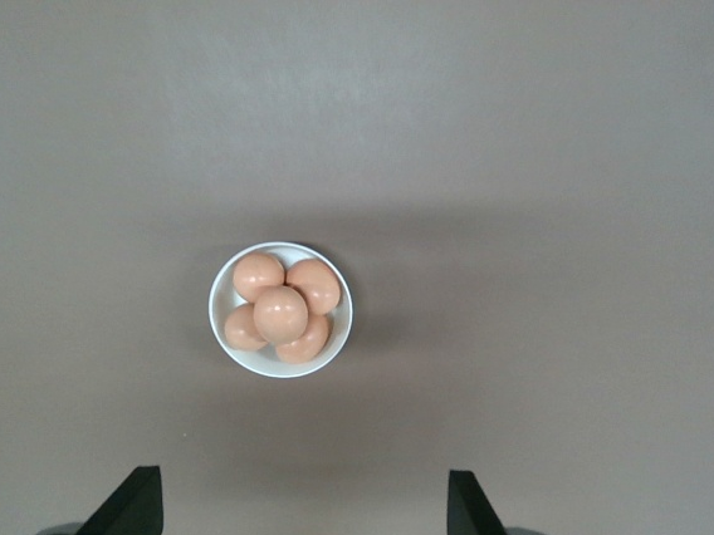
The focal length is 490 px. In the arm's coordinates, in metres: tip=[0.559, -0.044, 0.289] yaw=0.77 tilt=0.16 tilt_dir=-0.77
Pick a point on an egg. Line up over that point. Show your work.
Egg: at (311, 276)
Spot straight below the gripper: (323, 295)
Error right in the image ≈ -0.009 m
Error up in the image ≈ 0.014 m
Image right, in the arm's axes = (cos(yaw), sin(yaw)) = (cos(0.77), sin(0.77)) = (0.718, 0.696)
Image up, in the arm's axes = (-sin(yaw), cos(yaw)) = (-0.696, 0.718)
Move = error right × image right + error up × image up = -0.009 × (0.718, 0.696) + 0.014 × (-0.696, 0.718) = (-0.016, 0.004) m
New position = tip + move = (0.559, -0.044) + (-0.016, 0.004) = (0.543, -0.040) m
Length of the move = √((-0.016)² + 0.004²) = 0.016 m
Lined up before moving (within 0.02 m)? 0.016 < 0.02, so yes
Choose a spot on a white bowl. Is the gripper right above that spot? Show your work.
White bowl: at (264, 363)
Spot straight below the gripper: (323, 295)
Error right in the image ≈ -0.052 m
Error up in the image ≈ -0.065 m
Image right, in the arm's axes = (cos(yaw), sin(yaw)) = (cos(0.77), sin(0.77)) = (0.718, 0.696)
Image up, in the arm's axes = (-sin(yaw), cos(yaw)) = (-0.696, 0.718)
Move = error right × image right + error up × image up = -0.052 × (0.718, 0.696) + (-0.065) × (-0.696, 0.718) = (0.008, -0.083) m
New position = tip + move = (0.559, -0.044) + (0.008, -0.083) = (0.567, -0.127) m
Length of the move = √(0.008² + (-0.083)²) = 0.083 m
Lined up (within 0.02 m)? 0.083 ≥ 0.02, so no
